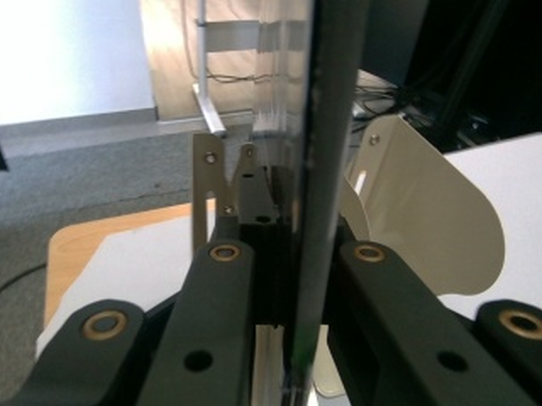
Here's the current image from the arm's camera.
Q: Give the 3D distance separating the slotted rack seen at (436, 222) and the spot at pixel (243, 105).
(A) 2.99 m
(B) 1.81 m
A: (B)
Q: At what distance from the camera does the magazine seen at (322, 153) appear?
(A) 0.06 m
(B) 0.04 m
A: (A)
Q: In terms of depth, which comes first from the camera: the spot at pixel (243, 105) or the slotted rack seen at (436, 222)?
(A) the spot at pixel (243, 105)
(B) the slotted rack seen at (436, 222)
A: (B)
